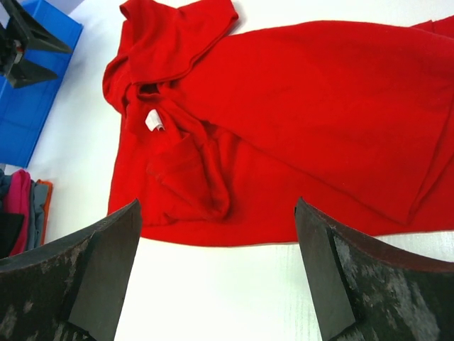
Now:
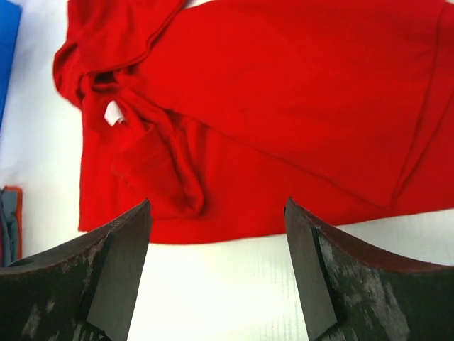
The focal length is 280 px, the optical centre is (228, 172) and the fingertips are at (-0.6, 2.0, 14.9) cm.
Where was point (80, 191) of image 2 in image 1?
[111, 188]
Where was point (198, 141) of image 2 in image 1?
[229, 151]
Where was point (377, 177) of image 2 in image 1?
[396, 195]
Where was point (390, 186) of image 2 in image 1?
[408, 204]
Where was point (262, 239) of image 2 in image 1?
[283, 246]
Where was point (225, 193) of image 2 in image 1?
[251, 200]
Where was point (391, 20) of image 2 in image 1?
[416, 58]
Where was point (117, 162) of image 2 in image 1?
[153, 162]
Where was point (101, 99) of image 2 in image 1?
[144, 107]
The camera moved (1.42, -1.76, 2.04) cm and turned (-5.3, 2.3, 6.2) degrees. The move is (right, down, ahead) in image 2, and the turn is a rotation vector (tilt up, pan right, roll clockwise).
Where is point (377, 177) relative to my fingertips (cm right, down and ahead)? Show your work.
Same point in image 1: (396, 195)
Lens distortion: small
With the camera's turn undone = (396, 195) rotated by (5.3, -2.3, -6.2) degrees = (381, 152)
Shift in y = 152 − 177 = -25 px
Pixels from centre = 152 − 172 = -20 px
Depth = (focal length × move down − pixels from centre × move ahead) / shift = (280 × (-1.76) − (-20) × 2.04) / (-25) = (-492.8 − (-40.8)) / (-25) = -452 / (-25) = 18.1 cm
Right of the camera = (x − centre x) × depth / focal length = (377 − 228) × 18.1 / 280 = 9.6 cm
Down from the camera = (y − centre y) × depth / focal length = (177 − 172) × 18.1 / 280 = 0.3 cm
Offset = (right, down, depth) − fingertips = (9.6, 0.3, 18.1) − (-0.6, 2.0, 14.9) = (10.2, -1.7, 3.2) cm
Between the fingers? no
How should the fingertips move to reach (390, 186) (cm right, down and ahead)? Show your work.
Same point in image 1: (408, 204)
Lens distortion: small
With the camera's turn undone = (408, 204) rotated by (5.3, -2.3, -6.2) degrees = (393, 159)
Shift in y = 159 − 186 = -27 px
Pixels from centre = 159 − 172 = -13 px
Depth = (focal length × move down − pixels from centre × move ahead) / shift = (280 × (-1.76) − (-13) × 2.04) / (-27) = (-492.8 − (-26.52)) / (-27) = -466.28 / (-27) = 17.3 cm
Right of the camera = (x − centre x) × depth / focal length = (390 − 228) × 17.3 / 280 = 10.0 cm
Down from the camera = (y − centre y) × depth / focal length = (186 − 172) × 17.3 / 280 = 0.9 cm
Offset = (right, down, depth) − fingertips = (10.0, 0.9, 17.3) − (-0.6, 2.0, 14.9) = (10.6, -1.1, 2.4) cm
Between the fingers? no
